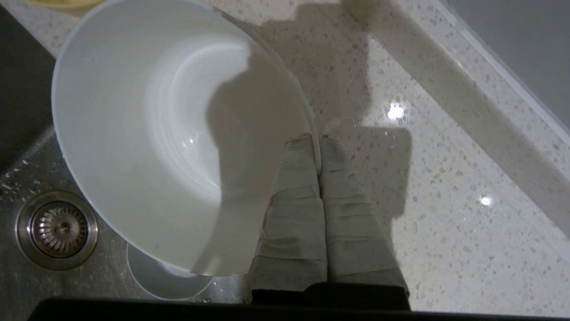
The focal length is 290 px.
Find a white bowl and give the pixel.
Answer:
(169, 133)

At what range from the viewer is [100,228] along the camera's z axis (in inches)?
17.07
